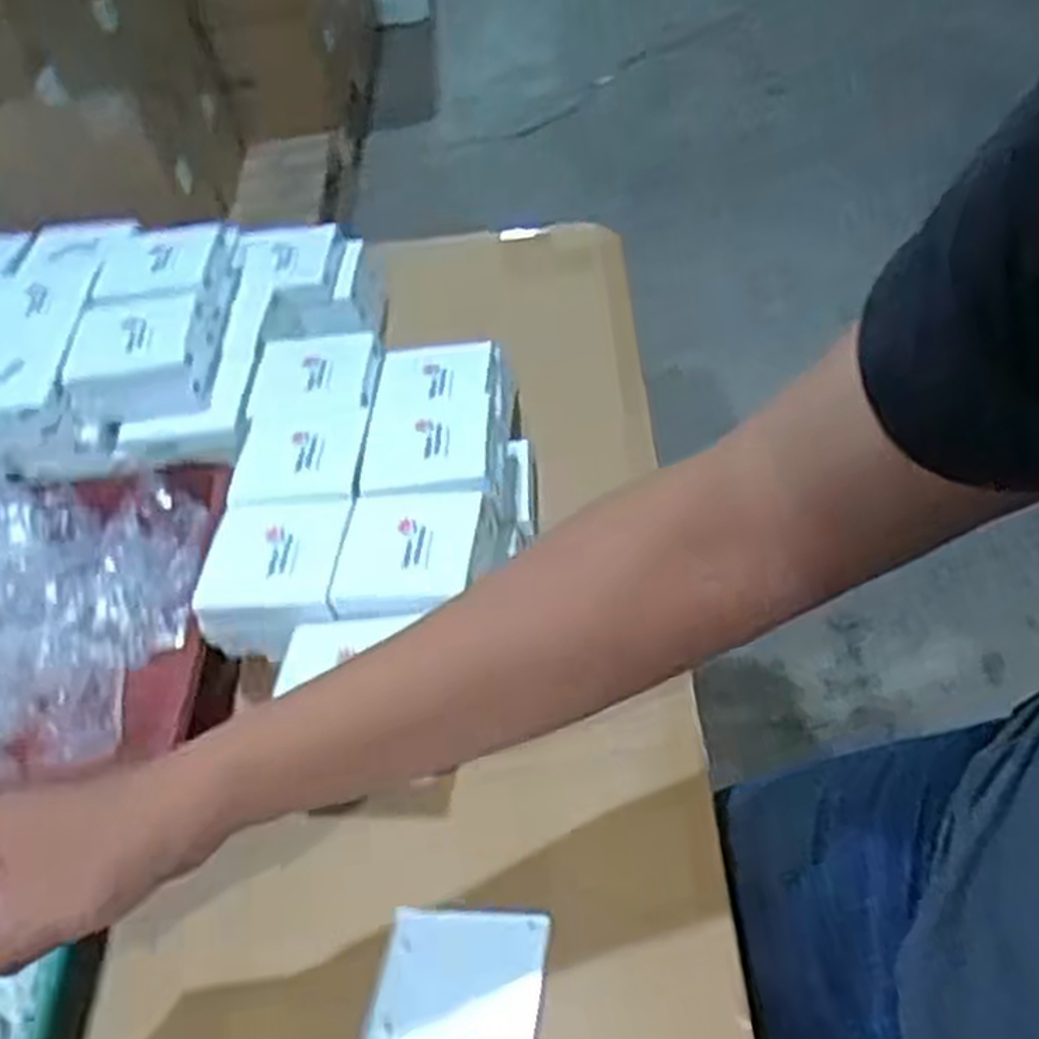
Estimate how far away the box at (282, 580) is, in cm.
67.9
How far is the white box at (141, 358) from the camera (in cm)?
77.3
